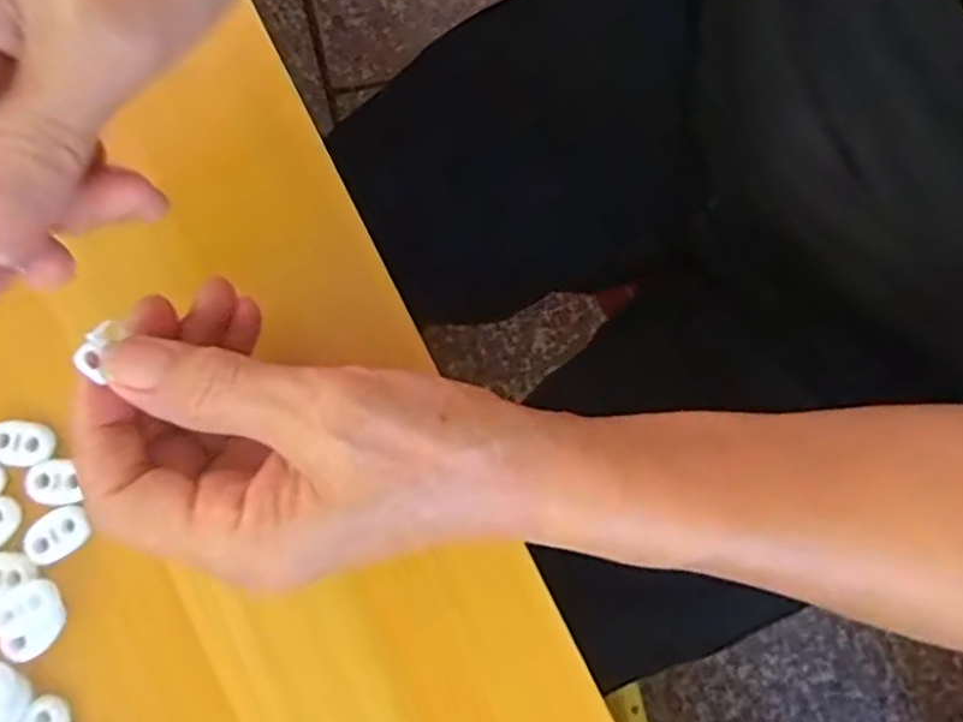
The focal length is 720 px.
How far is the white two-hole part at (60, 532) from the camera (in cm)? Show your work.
Edge pixels: (25, 552), (87, 517)
Physical size ≈ 2.5 cm
Size in the image = sqrt((87 - 25)^2 + (552 - 517)^2) = 71 px
Depth = focal length * physical size / size in the image = 720 * 2.5 / 71 = 25.4 cm
